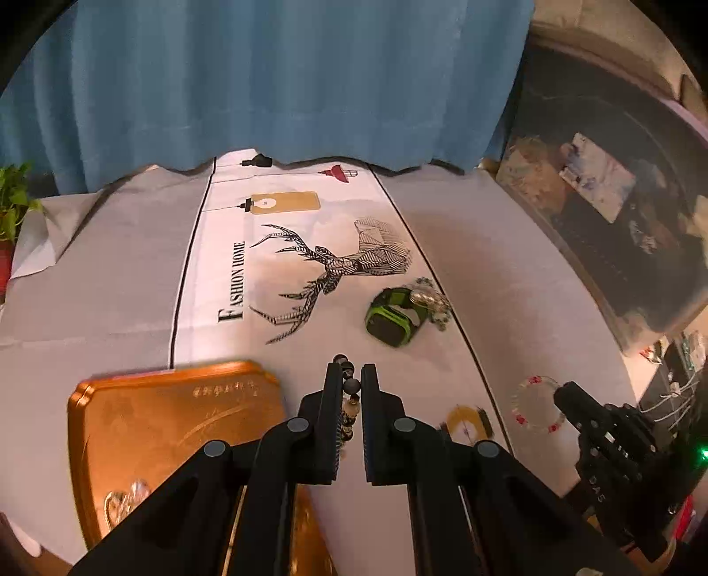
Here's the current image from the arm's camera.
Q1. How much is the width of the green-black watch seen at x=394, y=318? Round it. Answer in a sentence.
A1. The width across the green-black watch seen at x=394, y=318 works out to 0.05 m.

Q2. Give me the range from the camera to the green-black watch seen at x=394, y=318. Round it. Answer in a sentence.
A2. The green-black watch seen at x=394, y=318 sits 0.26 m from the camera.

